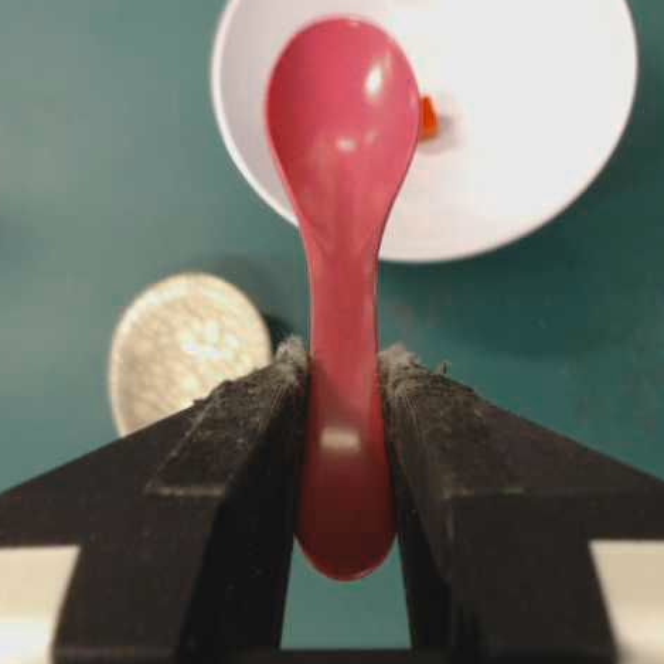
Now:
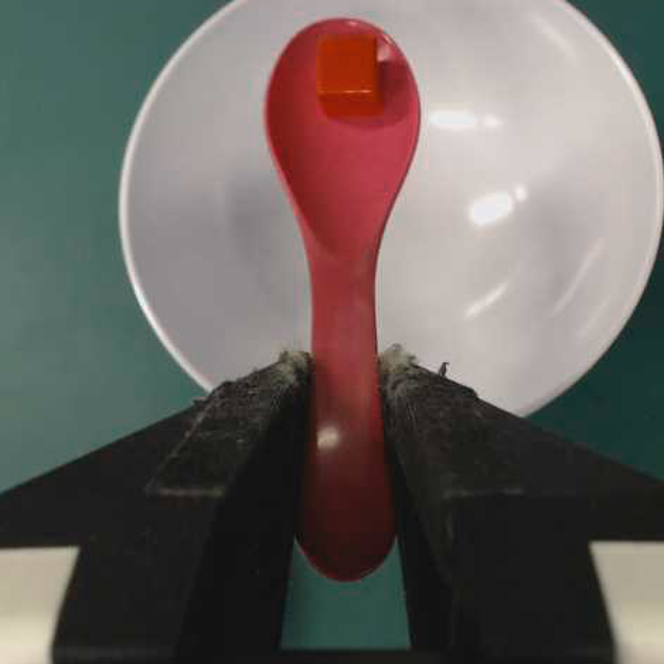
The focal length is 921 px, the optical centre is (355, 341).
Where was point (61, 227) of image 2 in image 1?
[148, 92]
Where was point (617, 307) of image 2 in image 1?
[577, 180]
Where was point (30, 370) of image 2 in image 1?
[114, 202]
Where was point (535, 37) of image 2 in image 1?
out of view
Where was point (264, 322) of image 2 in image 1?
hidden
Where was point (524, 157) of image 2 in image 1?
[526, 69]
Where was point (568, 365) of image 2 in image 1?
[534, 219]
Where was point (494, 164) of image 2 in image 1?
[502, 74]
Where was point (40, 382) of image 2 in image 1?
[121, 212]
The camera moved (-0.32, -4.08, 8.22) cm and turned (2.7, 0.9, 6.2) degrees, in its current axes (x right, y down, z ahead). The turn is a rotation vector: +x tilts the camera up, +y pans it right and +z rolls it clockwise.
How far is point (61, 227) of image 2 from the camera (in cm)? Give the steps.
Same point in image 1: (148, 92)
Lens distortion: small
Corrected for the turn = (148, 92) rotated by (-2.7, -0.9, -6.2) degrees = (112, 161)
Disparity in y = 161 - 227 = -66 px
Pixels from centre = 161 - 341 = -180 px
Depth = (focal length * move down - pixels from centre * move ahead) / disparity = (921 * (-4.08) - (-180) * 8.22) / (-66) = (-3757.68 - (-1479.6)) / (-66) = -2278.08 / (-66) = 34.5 cm
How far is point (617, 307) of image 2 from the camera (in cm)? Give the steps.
Same point in image 1: (577, 180)
Lens distortion: small
Corrected for the turn = (577, 180) rotated by (-2.7, -0.9, -6.2) degrees = (544, 203)
Disparity in y = 203 - 307 = -104 px
Pixels from centre = 203 - 341 = -138 px
Depth = (focal length * move down - pixels from centre * move ahead) / disparity = (921 * (-4.08) - (-138) * 8.22) / (-104) = (-3757.68 - (-1134.36)) / (-104) = -2623.32 / (-104) = 25.2 cm
